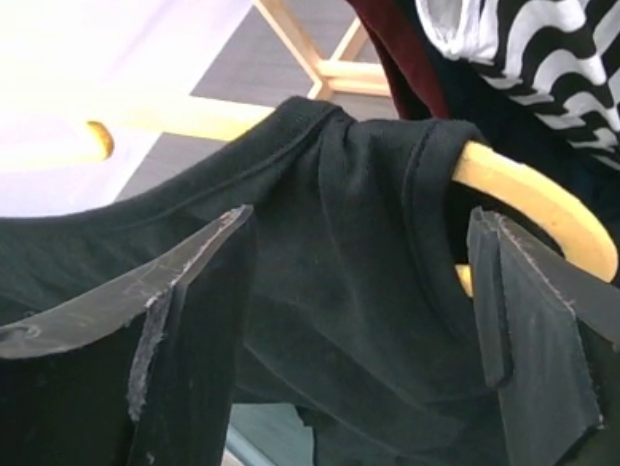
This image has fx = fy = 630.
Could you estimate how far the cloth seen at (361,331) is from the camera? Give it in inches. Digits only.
8.0
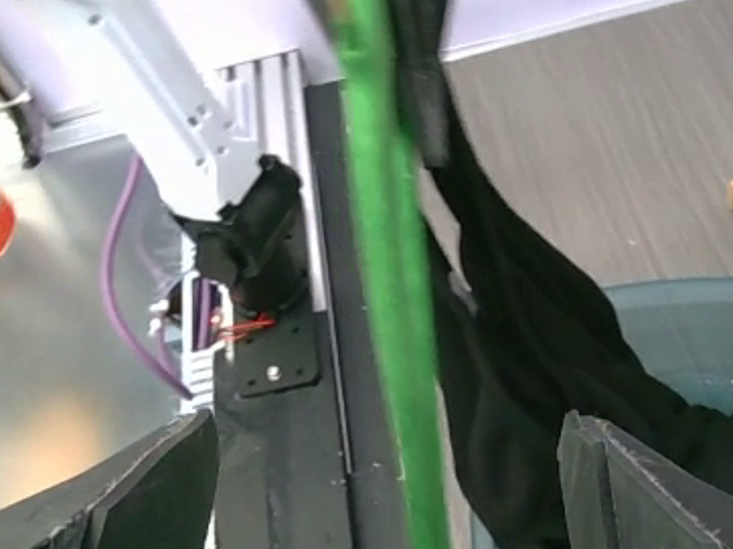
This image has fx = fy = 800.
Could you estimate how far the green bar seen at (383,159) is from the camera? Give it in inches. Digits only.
5.8
